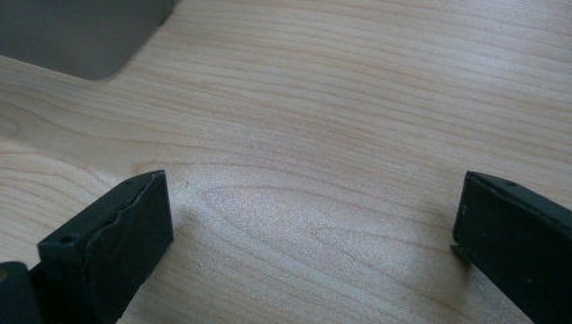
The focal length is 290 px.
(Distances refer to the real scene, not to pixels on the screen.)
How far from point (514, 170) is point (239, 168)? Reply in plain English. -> The vector from point (239, 168) to point (514, 170) has a length of 4 inches.
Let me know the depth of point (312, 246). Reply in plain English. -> Point (312, 246) has a depth from the camera of 4 inches.
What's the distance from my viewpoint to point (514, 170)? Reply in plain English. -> The distance from the camera to point (514, 170) is 5 inches.
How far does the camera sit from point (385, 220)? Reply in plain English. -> The distance between the lens and point (385, 220) is 4 inches.
